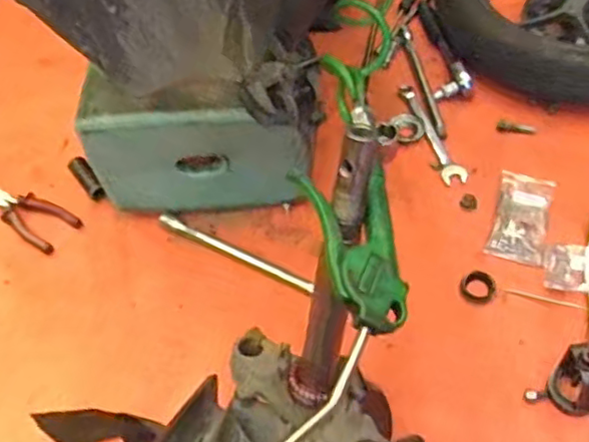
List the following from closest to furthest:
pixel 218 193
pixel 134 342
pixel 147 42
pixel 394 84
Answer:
1. pixel 147 42
2. pixel 134 342
3. pixel 218 193
4. pixel 394 84

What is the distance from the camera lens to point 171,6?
687mm

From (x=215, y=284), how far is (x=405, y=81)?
44.7cm

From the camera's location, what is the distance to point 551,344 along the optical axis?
0.679 m

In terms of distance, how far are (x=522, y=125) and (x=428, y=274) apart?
29.8 cm

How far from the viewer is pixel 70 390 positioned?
0.752 meters

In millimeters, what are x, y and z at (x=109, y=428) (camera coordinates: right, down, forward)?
(-203, 229, 718)

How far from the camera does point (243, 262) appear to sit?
817 millimetres

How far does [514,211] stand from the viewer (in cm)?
79.2

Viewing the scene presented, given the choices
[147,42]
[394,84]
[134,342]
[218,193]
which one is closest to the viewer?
[147,42]

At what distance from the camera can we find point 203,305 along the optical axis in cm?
79.8

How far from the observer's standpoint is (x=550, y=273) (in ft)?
2.415

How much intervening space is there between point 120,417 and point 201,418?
16.4 centimetres

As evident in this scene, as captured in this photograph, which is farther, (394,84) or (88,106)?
(394,84)

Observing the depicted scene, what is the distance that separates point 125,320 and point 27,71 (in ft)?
1.837

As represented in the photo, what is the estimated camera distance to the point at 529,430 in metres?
0.649

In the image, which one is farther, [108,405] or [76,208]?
[76,208]

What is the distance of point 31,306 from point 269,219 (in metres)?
0.322

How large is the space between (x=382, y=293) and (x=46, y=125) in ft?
2.610

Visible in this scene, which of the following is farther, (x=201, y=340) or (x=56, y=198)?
(x=56, y=198)

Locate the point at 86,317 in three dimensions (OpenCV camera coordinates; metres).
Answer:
(-0.259, 0.120, 0.809)

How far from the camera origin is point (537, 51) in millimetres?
901

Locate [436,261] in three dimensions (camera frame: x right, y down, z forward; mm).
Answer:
(181, 51, 779)
